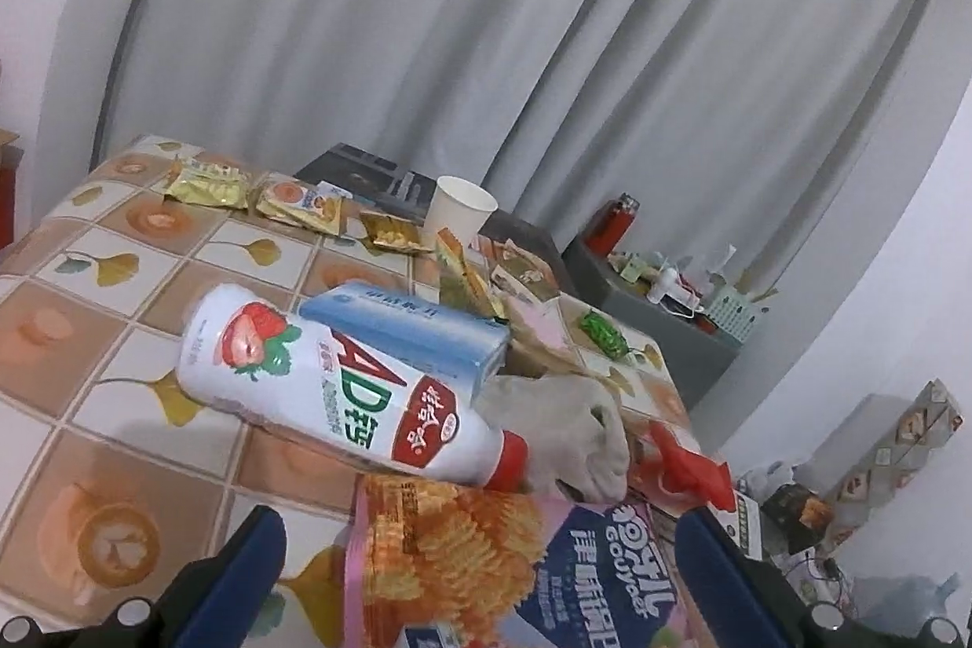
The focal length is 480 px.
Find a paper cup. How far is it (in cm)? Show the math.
Pixel: (463, 205)
Edge pixels: (430, 205), (484, 222)
Span in pixels = √((484 − 430)² + (222 − 205)²) = 57 px
True span ≈ 6.1 cm
Depth = focal length × true span ÷ span in pixels = 480 × 6.1 ÷ 57 = 51.4 cm
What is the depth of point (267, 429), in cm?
24.6
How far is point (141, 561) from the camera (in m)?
0.158
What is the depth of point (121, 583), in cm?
14.5
